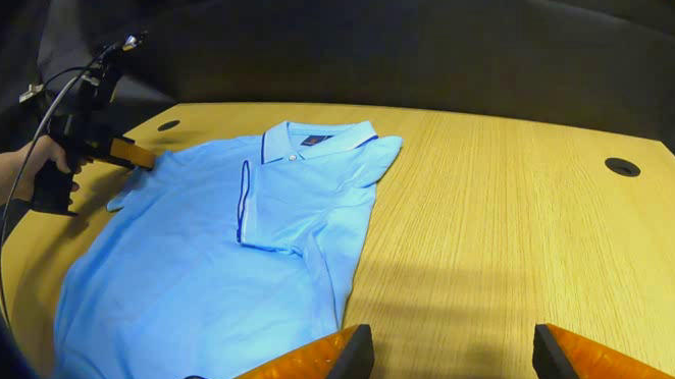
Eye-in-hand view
Which one is closer to the lens, point <607, 212> or point <408, 32>, in this image?

Point <607, 212>

How far is point <226, 191> from me, looking through this camera? No need to be exact. Say it as you would aloud.

Thirty-eight centimetres

Depth check: which is nearer the camera, point <356, 175> or point <276, 38>?

Point <356, 175>

how far is point <276, 38> from point <462, 144> in real life
No need to be exact. Say it as you would aloud.

Thirty-nine centimetres

Tell me the distance between point <356, 175> and point <378, 148>. No need to be exact. Say it as you would aloud.

Seven centimetres

What's the as-the-crow-flies distance from point <408, 32> to point <226, 191>? No need to be exact. Say it as you would aloud.

Thirty-five centimetres

How far off is point <378, 148> from whoever took this picture? No need to be exact. Say it as you would aloud.

Forty-two centimetres

